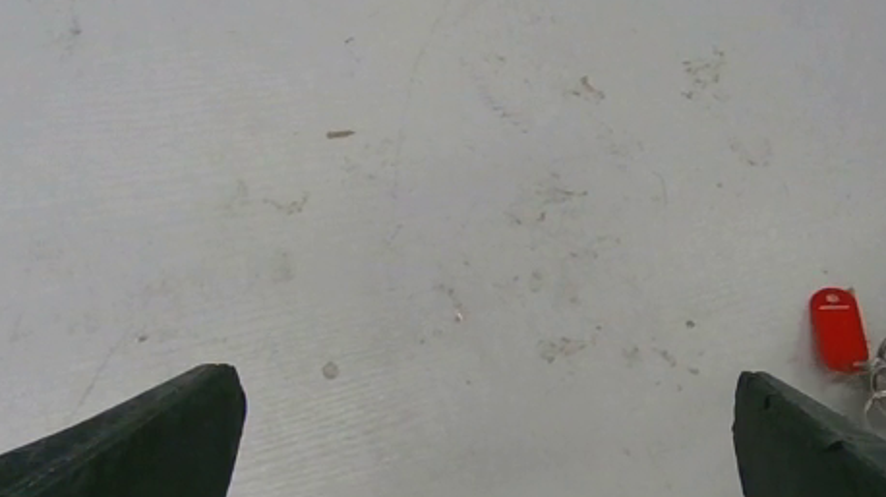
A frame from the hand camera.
**To get the red tag at <834, 308> out of the picture by the shortest sideways route, do I slide it left or right?**
Right.

**Want the red tag at <834, 308> farther from the image centre? Push it from which side, left or right?**
Left.

